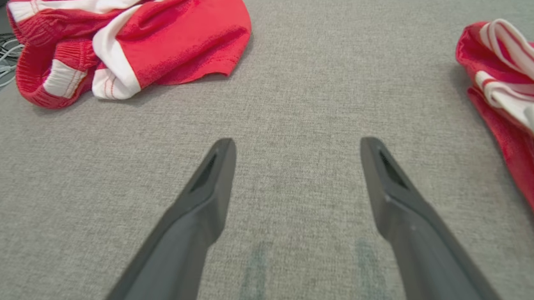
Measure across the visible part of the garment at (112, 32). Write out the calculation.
Physical span ~ 15.7 cm
Edge pixels: (25, 45), (248, 14)
Span in pixels = sqrt((248 - 25)**2 + (45 - 14)**2) = 225 px
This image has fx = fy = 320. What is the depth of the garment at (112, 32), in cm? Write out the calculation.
Depth = focal length * physical span / span in pixels = 320 * 15.7 / 225 = 22.3 cm
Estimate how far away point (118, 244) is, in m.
0.15
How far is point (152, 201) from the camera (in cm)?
16.4
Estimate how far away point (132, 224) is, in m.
0.16
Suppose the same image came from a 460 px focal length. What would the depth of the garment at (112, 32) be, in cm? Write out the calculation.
Depth = focal length * physical span / span in pixels = 460 * 15.7 / 225 = 32.1 cm
